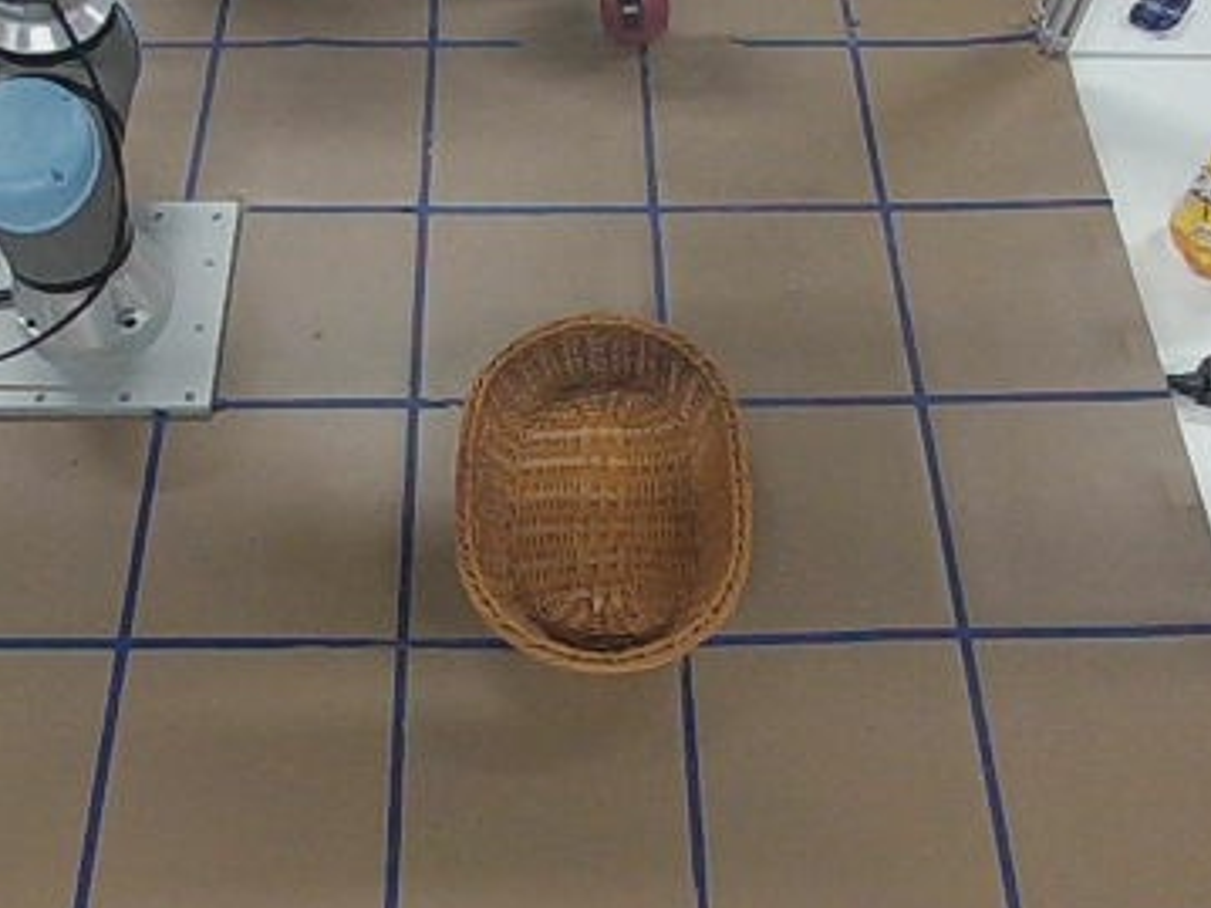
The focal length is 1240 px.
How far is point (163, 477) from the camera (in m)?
1.148
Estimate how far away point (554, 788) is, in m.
1.003
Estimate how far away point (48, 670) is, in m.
1.055
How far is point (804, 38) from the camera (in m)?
1.424
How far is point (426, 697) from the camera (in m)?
1.039
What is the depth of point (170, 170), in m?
1.326
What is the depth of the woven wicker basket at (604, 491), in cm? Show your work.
Physical size ≈ 24.9 cm
Endpoints: (457, 491), (750, 491)
Size in the image = 750 - 457 = 293 px
Distance = focal length * physical size / size in the image = 1240 * 24.9 / 293 = 105.4 cm
